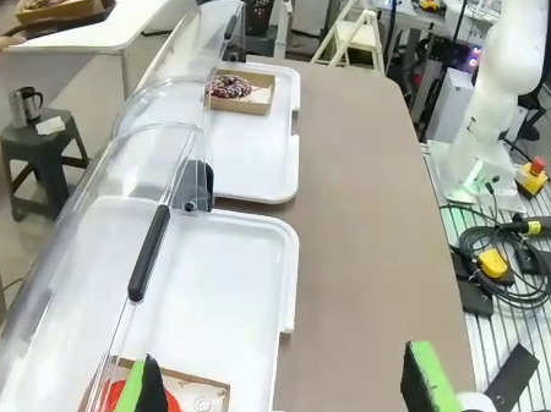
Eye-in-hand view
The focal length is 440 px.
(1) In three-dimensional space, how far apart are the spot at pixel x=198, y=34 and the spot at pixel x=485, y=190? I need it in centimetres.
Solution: Roughly 72.8 cm in a straight line.
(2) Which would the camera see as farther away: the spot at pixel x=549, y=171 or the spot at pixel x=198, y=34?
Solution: The spot at pixel x=549, y=171 sits farther back.
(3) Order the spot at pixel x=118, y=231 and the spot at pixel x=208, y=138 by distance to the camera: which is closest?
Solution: The spot at pixel x=118, y=231, by the look of it.
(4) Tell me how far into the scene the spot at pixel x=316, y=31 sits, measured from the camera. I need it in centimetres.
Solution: Roughly 322.8 cm from the viewpoint.
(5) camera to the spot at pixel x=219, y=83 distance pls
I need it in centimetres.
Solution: Roughly 85.8 cm.
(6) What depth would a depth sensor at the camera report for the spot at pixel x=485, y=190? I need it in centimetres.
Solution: The spot at pixel x=485, y=190 sits about 98.0 cm away.
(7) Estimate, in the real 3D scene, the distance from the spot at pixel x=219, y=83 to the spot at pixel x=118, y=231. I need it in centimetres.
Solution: Around 55.3 cm, point to point.
